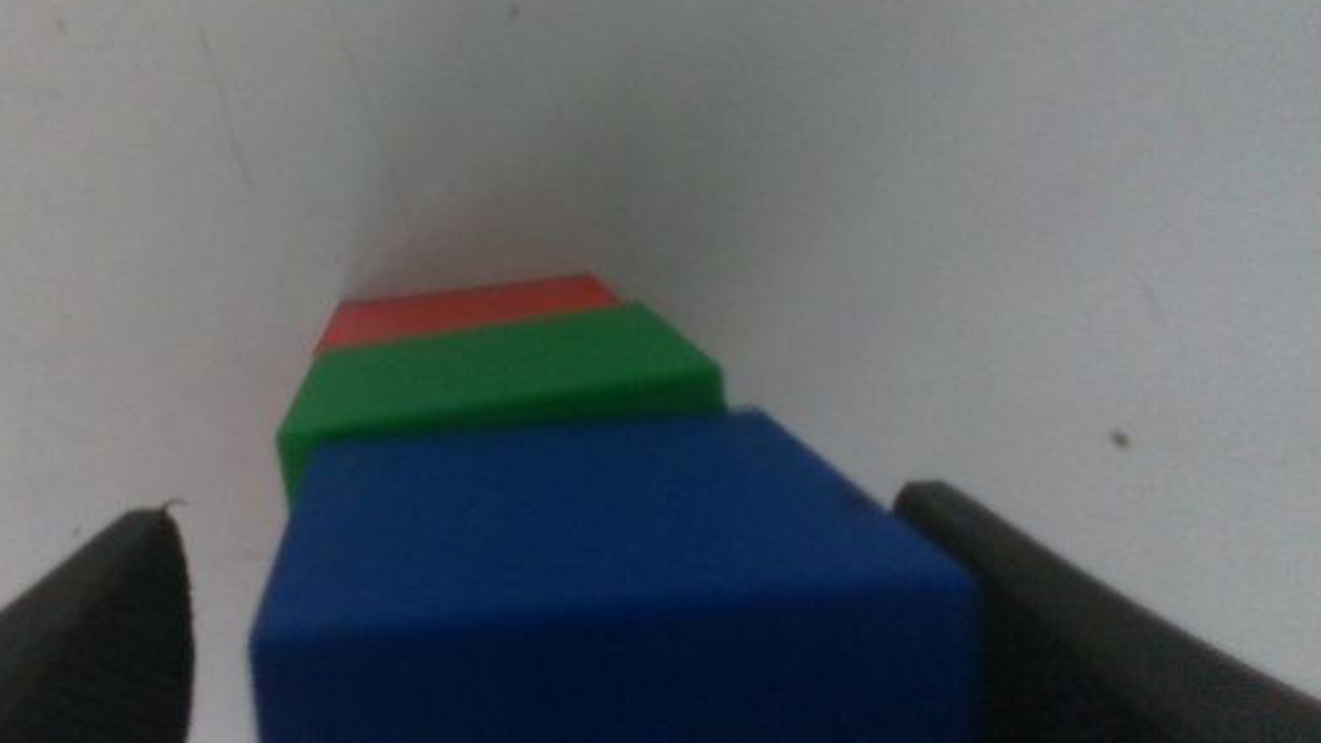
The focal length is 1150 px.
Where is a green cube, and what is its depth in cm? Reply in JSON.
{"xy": [591, 363], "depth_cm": 15.4}
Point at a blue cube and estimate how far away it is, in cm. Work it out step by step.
Pixel: (624, 580)
Edge pixels: (272, 577), (967, 577)
Span in pixels = 967 - 272 = 695 px
Real span ≈ 5.8 cm
Depth = focal length × real span / span in pixels = 1150 × 5.8 / 695 = 9.6 cm
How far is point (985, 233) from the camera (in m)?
0.229
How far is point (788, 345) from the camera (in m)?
0.230
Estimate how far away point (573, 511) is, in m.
0.110
